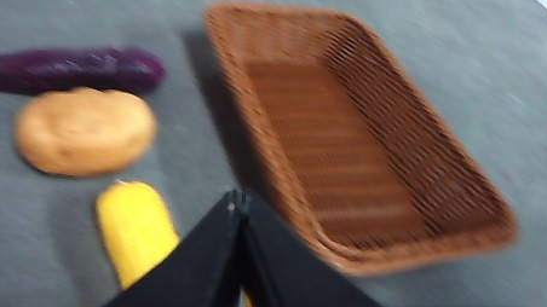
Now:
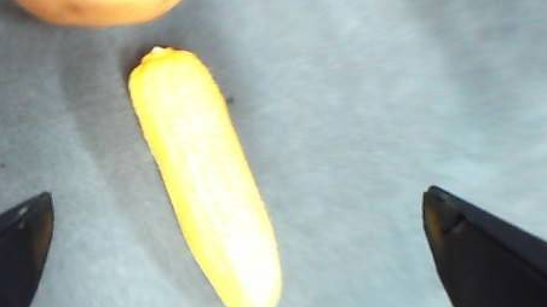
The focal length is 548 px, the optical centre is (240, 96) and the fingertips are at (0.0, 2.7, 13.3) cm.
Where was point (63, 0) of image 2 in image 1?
[58, 146]
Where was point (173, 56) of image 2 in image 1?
[132, 184]
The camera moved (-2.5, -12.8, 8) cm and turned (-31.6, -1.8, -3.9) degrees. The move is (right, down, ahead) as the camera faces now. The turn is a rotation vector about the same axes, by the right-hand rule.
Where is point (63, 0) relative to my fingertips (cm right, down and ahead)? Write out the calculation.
Same point in image 1: (58, 146)
Lens distortion: small
Corrected for the turn = (58, 146) rotated by (31.6, 1.8, 3.9) degrees = (65, -189)
Disparity in y = -189 − 0 = -189 px
Pixels from centre = -189 − 96 = -285 px
Depth = (focal length × move down − pixels from centre × move ahead) ÷ disparity = (548 × (-12.8) − (-285) × 8) ÷ (-189) = (-7014.4 − (-2280)) ÷ (-189) = -4734.4 ÷ (-189) = 25.0 cm
Right of the camera = (x − centre x) × depth ÷ focal length = (63 − 240) × 25.0 ÷ 548 = -8.1 cm
Down from the camera = (y − centre y) × depth ÷ focal length = (0 − 96) × 25.0 ÷ 548 = -4.4 cm
Offset = (right, down, depth) − fingertips = (-8.1, -4.4, 25.0) − (0.0, 2.7, 13.3) = (-8.1, -7.1, 11.7) cm
Would the fingertips close on that exact spot? no
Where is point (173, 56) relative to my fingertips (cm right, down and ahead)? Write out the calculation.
Same point in image 1: (132, 184)
Lens distortion: small
Corrected for the turn = (132, 184) rotated by (31.6, 1.8, 3.9) degrees = (148, -138)
Disparity in y = -138 − 56 = -194 px
Pixels from centre = -138 − 96 = -234 px
Depth = (focal length × move down − pixels from centre × move ahead) ÷ disparity = (548 × (-12.8) − (-234) × 8) ÷ (-194) = (-7014.4 − (-1872)) ÷ (-194) = -5142.4 ÷ (-194) = 26.5 cm
Right of the camera = (x − centre x) × depth ÷ focal length = (173 − 240) × 26.5 ÷ 548 = -3.2 cm
Down from the camera = (y − centre y) × depth ÷ focal length = (56 − 96) × 26.5 ÷ 548 = -1.9 cm
Offset = (right, down, depth) − fingertips = (-3.2, -1.9, 26.5) − (0.0, 2.7, 13.3) = (-3.2, -4.6, 13.2) cm
Would the fingertips close on that exact spot? no
